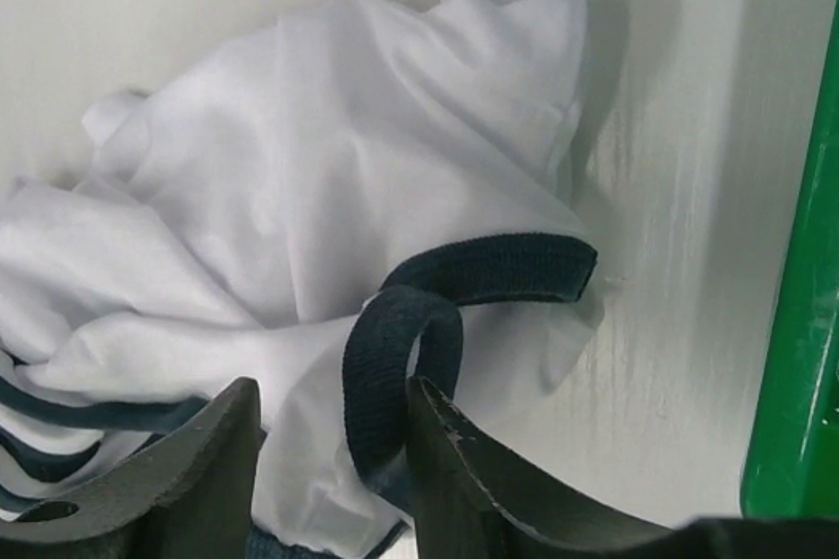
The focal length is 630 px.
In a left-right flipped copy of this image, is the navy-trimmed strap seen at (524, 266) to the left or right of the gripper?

left

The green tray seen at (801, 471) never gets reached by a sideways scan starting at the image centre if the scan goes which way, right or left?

left

